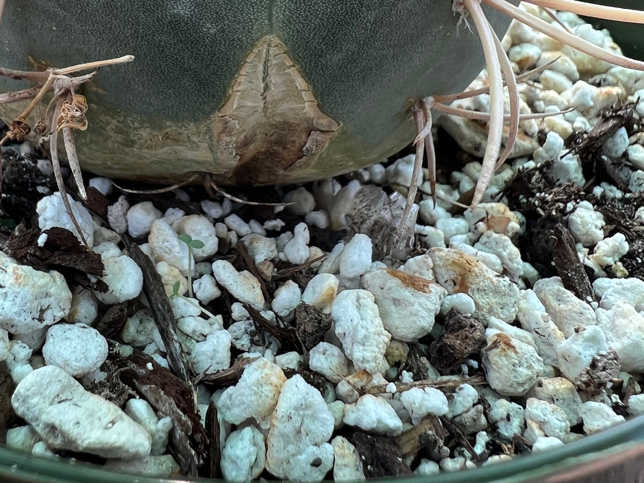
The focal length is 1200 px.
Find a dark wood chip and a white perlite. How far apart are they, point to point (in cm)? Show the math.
Dark wood chip: pixel (161, 312), depth ~ 15.8 cm
White perlite: pixel (77, 417), depth ~ 13.8 cm
Offset in the image plane ~ 1.1 cm
Depth offset = 15.8 - 13.8 = 2.0 cm
Total distance = sqrt(offset in the image plane**2 + depth offset**2) = sqrt(1.1**2 + 2.0**2) = 2.3 cm
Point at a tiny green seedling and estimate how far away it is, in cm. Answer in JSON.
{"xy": [190, 248], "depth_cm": 16.8}
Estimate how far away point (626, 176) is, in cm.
20.0
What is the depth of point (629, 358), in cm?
15.9
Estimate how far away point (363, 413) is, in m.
0.147
